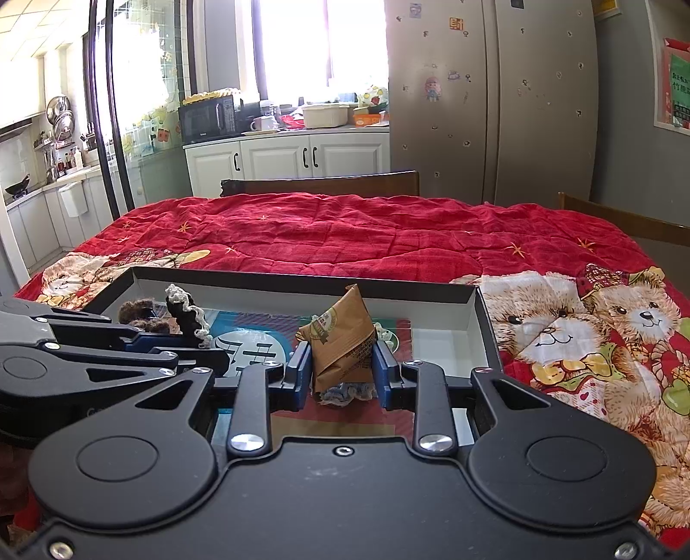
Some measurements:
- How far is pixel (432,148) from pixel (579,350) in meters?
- ~1.15 meters
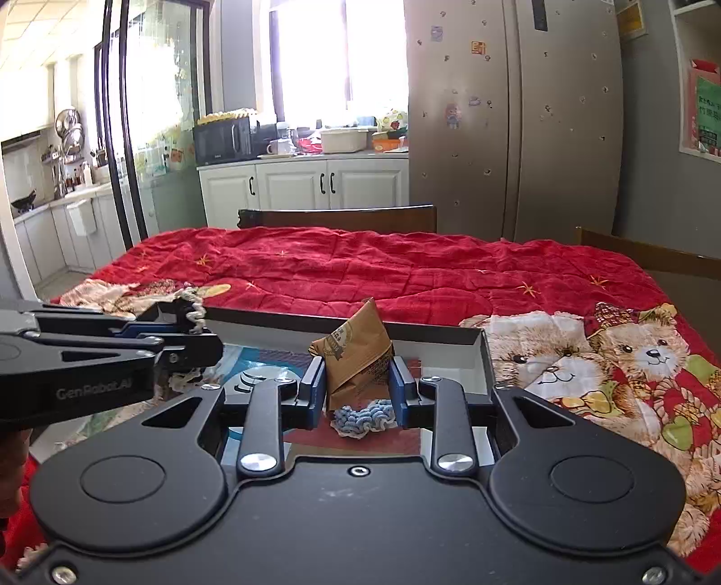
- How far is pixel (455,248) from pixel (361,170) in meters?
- ~1.33 meters
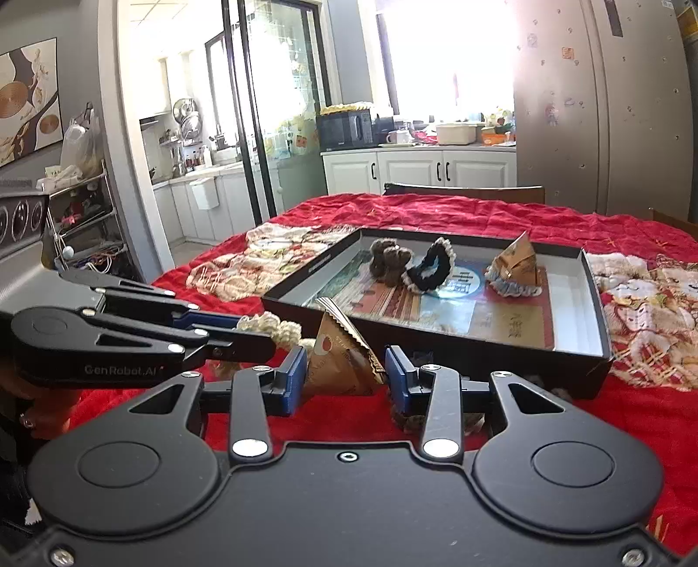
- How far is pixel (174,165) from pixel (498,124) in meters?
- ~3.71 meters
